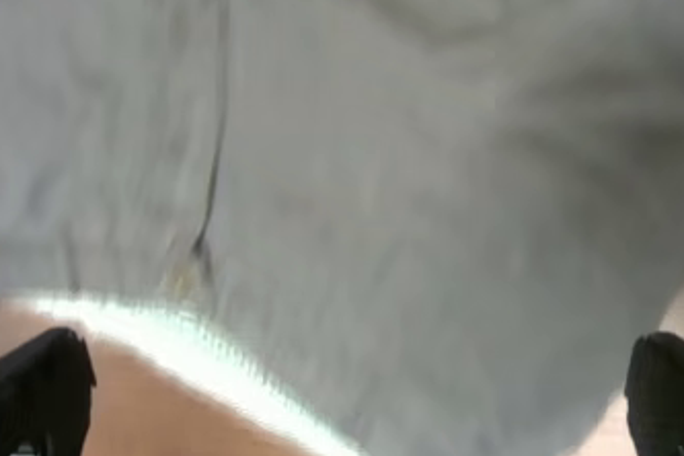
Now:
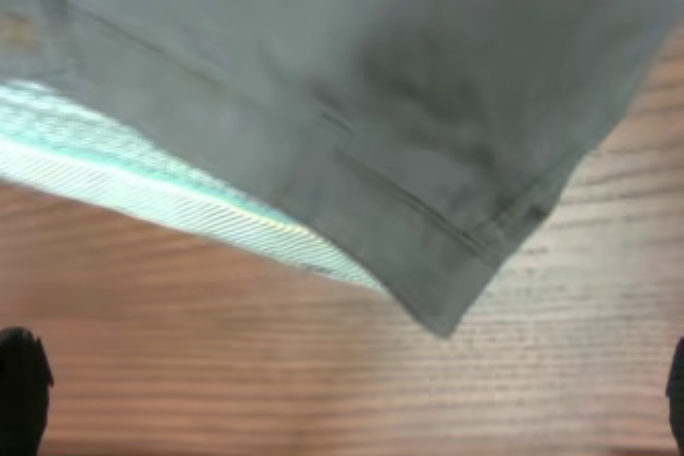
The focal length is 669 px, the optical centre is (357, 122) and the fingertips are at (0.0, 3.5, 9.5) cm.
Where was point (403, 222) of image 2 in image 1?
out of view
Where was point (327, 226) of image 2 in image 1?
[375, 452]
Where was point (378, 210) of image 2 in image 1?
[409, 454]
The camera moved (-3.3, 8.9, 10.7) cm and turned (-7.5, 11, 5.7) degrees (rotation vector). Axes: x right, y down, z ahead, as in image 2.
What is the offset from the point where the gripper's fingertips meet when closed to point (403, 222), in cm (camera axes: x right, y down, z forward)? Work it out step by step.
Same point in image 1: out of view, so can't triangulate
Depth by eye ≈ 23.9 cm
Right of the camera = (x − centre x) × depth / focal length = (403 − 357) × 23.9 / 669 = 1.6 cm
Down from the camera = (y − centre y) × depth / focal length = (222 − 122) × 23.9 / 669 = 3.6 cm
Offset = (right, down, depth) − fingertips = (1.6, 3.6, 23.9) − (0.0, 3.5, 9.5) = (1.6, 0.1, 14.4) cm
Between the fingers? no
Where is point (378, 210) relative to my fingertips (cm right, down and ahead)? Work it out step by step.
Same point in image 1: (409, 454)
Lens distortion: small
With the camera's turn undone = (409, 454) rotated by (7.5, -11, -5.7) degrees = (308, 351)
Parallax in y = 351 − 210 = 141 px
Pixels from centre = 351 − 122 = 229 px
Depth = (focal length × move down − pixels from centre × move ahead) / parallax = (669 × 8.9 − 229 × 10.7) / 141 = (5954.1 − 2450.3) / 141 = 3503.8 / 141 = 24.8 cm
Right of the camera = (x − centre x) × depth / focal length = (378 − 357) × 24.8 / 669 = 0.8 cm
Down from the camera = (y − centre y) × depth / focal length = (210 − 122) × 24.8 / 669 = 3.3 cm
Offset = (right, down, depth) − fingertips = (0.8, 3.3, 24.8) − (0.0, 3.5, 9.5) = (0.8, -0.2, 15.3) cm
Between the fingers? no
